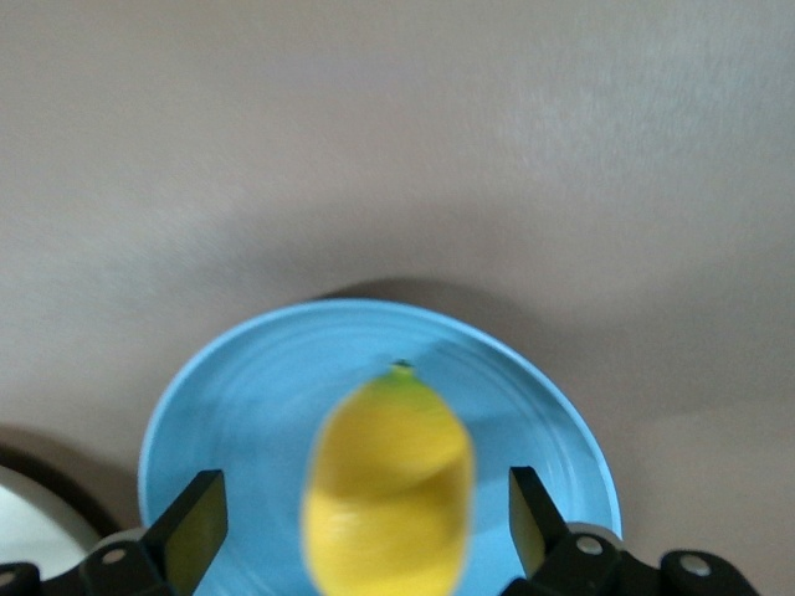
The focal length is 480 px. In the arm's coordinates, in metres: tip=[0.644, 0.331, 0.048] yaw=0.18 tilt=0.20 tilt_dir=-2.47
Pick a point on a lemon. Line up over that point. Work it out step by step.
Lemon: pixel (391, 484)
Where the gripper would land: (368, 474)
Offset right in the picture ~ 0.009 m
Offset up in the picture ~ -0.002 m
Picture right, in the arm's axes = (cos(yaw), sin(yaw)) = (cos(0.18), sin(0.18)) = (0.984, 0.179)
Picture up, in the arm's axes = (-sin(yaw), cos(yaw)) = (-0.179, 0.984)
Move = offset right * picture right + offset up * picture up = 0.009 * (0.984, 0.179) + (-0.002) * (-0.179, 0.984) = (0.009, 0.000) m
Goal = tip + move = (0.644, 0.331) + (0.009, 0.000) = (0.653, 0.331) m
Length of the move = sqrt(0.009**2 + 0.000**2) = 0.009 m
Already lined up (within 0.02 m)? 0.009 < 0.02, so yes
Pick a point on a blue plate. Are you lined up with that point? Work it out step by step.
Blue plate: pixel (249, 409)
Where the gripper would land: (368, 474)
Offset right in the picture ~ -0.066 m
Offset up in the picture ~ 0.000 m
Picture right, in the arm's axes = (cos(yaw), sin(yaw)) = (cos(0.18), sin(0.18)) = (0.984, 0.179)
Picture up, in the arm's axes = (-sin(yaw), cos(yaw)) = (-0.179, 0.984)
Move = offset right * picture right + offset up * picture up = -0.066 * (0.984, 0.179) + 0.000 * (-0.179, 0.984) = (-0.065, -0.012) m
Goal = tip + move = (0.644, 0.331) + (-0.065, -0.012) = (0.579, 0.319) m
Length of the move = sqrt((-0.065)**2 + (-0.012)**2) = 0.066 m
Lined up (within 0.02 m)? 0.066 >= 0.02, so no
